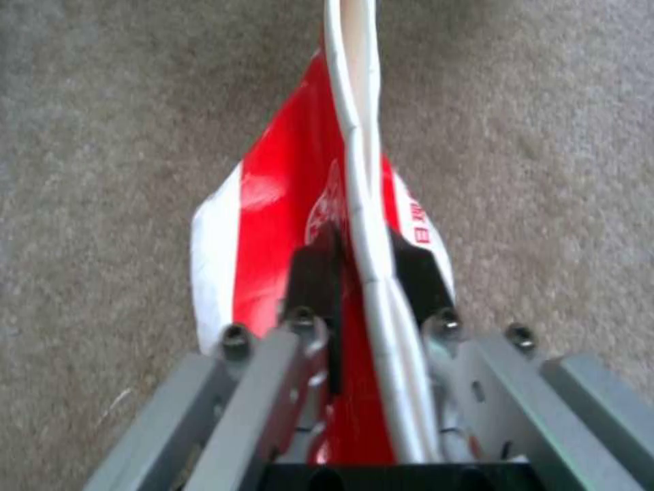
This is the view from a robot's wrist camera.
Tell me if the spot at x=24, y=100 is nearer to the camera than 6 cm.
no
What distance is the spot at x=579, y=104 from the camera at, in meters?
around 0.19 m
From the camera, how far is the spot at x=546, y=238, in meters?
around 0.16 m
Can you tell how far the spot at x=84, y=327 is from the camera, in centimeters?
around 13 cm
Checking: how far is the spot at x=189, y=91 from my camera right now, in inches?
around 6 in
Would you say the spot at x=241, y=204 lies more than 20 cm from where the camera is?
no
